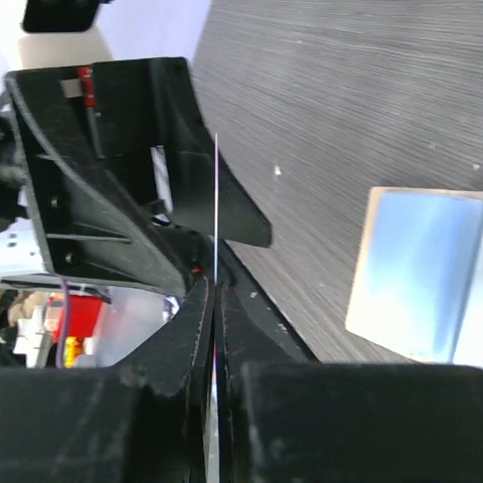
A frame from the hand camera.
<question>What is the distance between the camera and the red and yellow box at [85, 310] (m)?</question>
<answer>0.873 m</answer>
